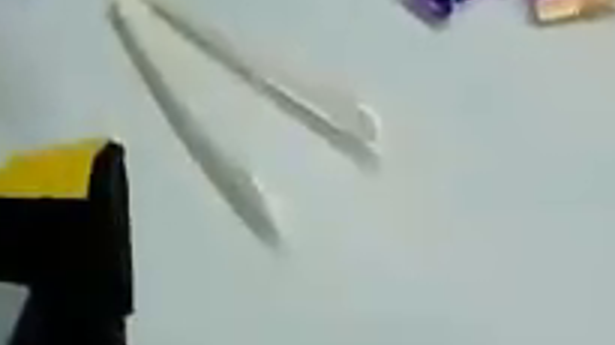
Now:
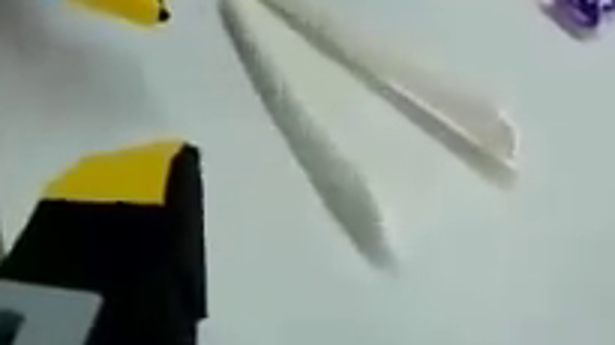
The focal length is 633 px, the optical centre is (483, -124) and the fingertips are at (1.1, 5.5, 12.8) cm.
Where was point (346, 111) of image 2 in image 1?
[227, 107]
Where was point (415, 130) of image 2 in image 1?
[289, 120]
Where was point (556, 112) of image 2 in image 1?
[413, 100]
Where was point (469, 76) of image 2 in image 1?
[334, 68]
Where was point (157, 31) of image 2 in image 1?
out of view
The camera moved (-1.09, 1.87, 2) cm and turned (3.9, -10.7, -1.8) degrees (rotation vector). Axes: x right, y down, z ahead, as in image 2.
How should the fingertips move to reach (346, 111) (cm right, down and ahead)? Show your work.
In image 1: (227, 107)
Lens distortion: too large to triangulate
Depth ~ 18.6 cm
Right of the camera ~ -4.3 cm
Down from the camera ~ 7.4 cm
Offset = (right, down, depth) - fingertips = (-4.3, 7.4, 18.6) - (1.1, 5.5, 12.8) = (-5.4, 1.9, 5.8) cm
Is that point where the fingertips would close? no
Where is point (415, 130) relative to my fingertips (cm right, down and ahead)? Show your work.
In image 1: (289, 120)
Lens distortion: too large to triangulate
Depth ~ 18.0 cm
Right of the camera ~ -2.1 cm
Down from the camera ~ 7.7 cm
Offset = (right, down, depth) - fingertips = (-2.1, 7.7, 18.0) - (1.1, 5.5, 12.8) = (-3.2, 2.2, 5.2) cm
Is that point where the fingertips would close? no
